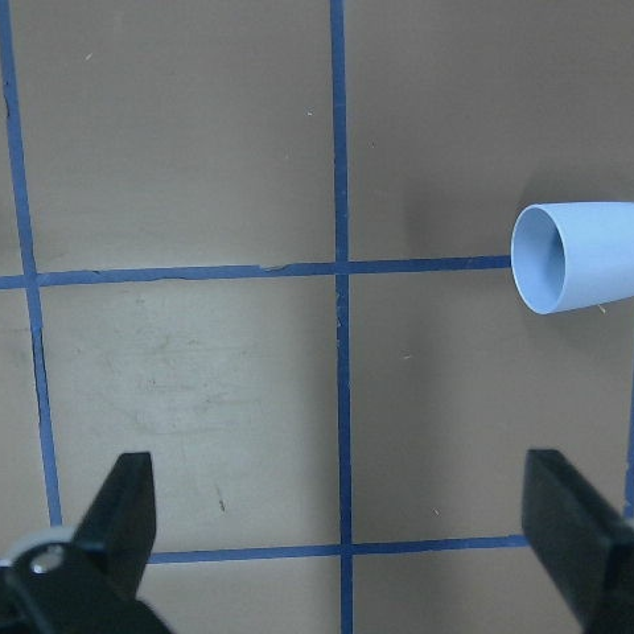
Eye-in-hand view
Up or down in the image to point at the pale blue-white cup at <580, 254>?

up

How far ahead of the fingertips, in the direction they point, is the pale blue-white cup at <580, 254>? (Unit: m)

roughly 0.260 meters

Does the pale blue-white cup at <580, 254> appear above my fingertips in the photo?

yes

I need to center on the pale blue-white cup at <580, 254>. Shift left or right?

right

